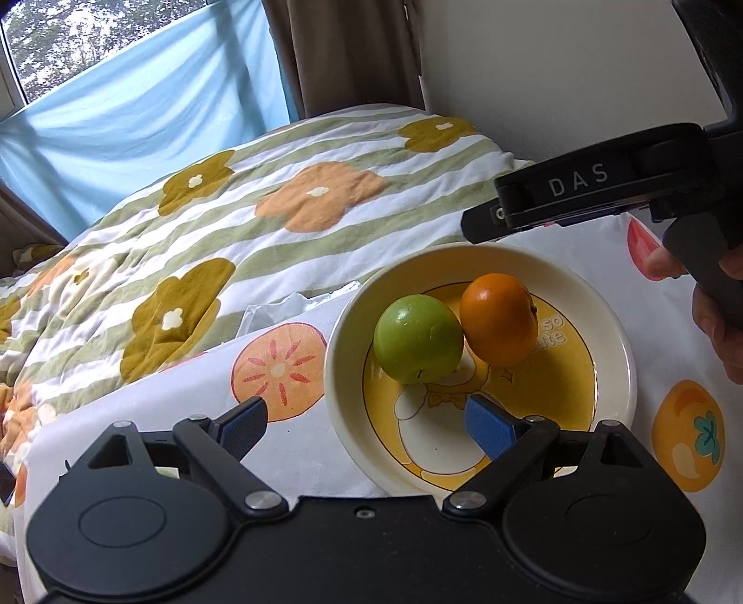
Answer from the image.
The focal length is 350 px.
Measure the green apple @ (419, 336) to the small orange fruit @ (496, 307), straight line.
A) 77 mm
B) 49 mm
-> B
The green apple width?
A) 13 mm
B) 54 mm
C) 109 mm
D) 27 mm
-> B
